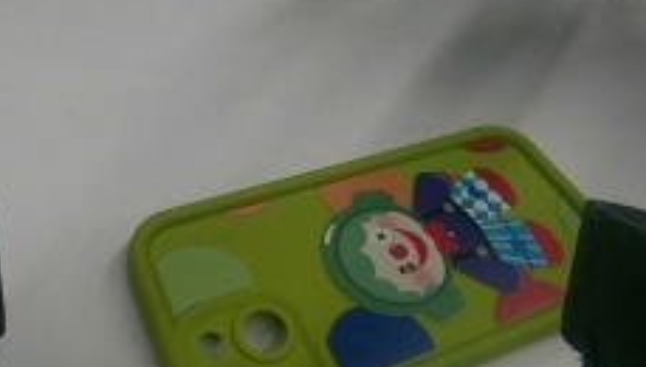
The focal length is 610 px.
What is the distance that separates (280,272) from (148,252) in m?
0.039

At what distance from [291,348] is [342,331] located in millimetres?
16

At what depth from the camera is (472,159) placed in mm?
227

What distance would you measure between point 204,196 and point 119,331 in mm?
56

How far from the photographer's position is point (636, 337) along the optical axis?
86mm

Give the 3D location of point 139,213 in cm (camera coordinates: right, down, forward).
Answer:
(-6.0, 1.0, 19.5)

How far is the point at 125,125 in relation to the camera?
0.220 metres

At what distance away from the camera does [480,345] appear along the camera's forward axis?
178 millimetres

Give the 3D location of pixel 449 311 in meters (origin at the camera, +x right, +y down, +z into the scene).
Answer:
(0.035, 0.037, 0.183)

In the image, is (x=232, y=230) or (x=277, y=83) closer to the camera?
(x=232, y=230)

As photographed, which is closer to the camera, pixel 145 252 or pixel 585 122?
pixel 145 252

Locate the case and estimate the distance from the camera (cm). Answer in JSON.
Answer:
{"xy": [365, 280], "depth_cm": 18.3}

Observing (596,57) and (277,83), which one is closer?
(277,83)

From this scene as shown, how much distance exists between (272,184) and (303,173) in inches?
0.49

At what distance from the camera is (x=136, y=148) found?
21.3 centimetres

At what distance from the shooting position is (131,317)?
0.561 feet

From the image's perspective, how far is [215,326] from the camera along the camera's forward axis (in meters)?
0.162

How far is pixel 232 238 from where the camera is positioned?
184mm
